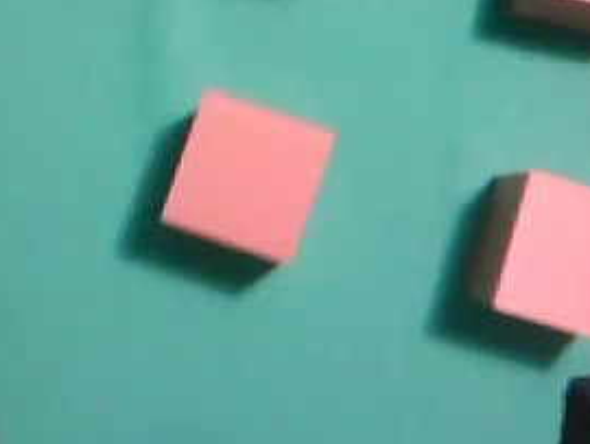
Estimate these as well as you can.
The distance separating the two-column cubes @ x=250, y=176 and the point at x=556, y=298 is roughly 0.072 metres.
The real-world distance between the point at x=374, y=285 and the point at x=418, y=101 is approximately 0.047 metres.
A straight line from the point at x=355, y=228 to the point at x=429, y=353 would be 0.035 metres long.
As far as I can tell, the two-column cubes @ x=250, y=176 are 0.232 metres from the camera.
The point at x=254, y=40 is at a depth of 0.264 metres.
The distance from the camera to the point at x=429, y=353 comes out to 0.265 metres.
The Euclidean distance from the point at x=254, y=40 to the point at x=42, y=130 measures 0.057 metres.
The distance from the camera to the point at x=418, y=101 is 0.266 metres.
